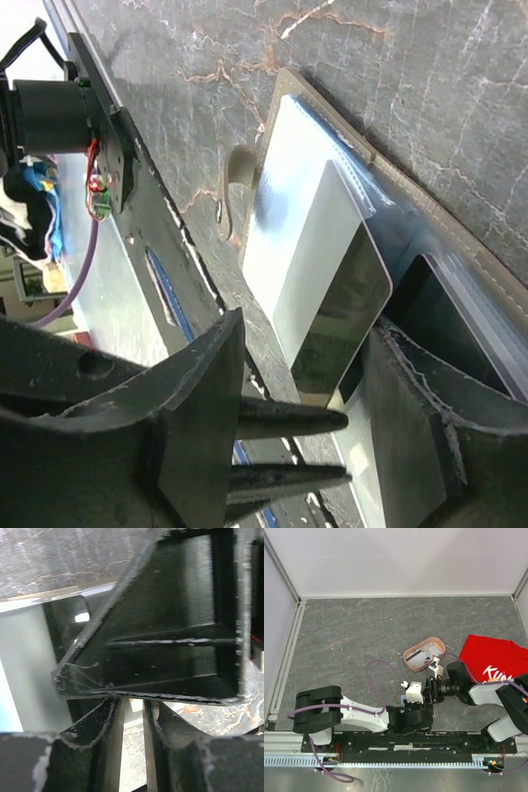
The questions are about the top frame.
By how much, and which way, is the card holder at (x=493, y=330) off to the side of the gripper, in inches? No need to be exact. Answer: Right 2 inches.
